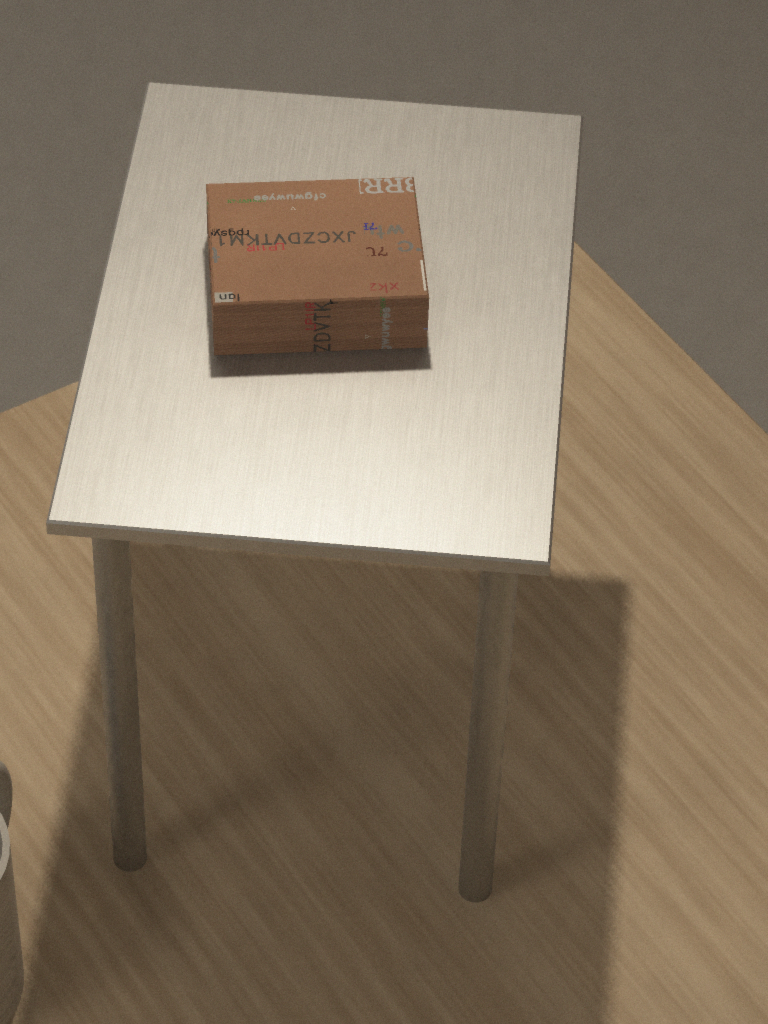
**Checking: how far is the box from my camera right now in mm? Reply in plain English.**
That's 1197 mm.

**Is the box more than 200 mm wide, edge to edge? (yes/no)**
No

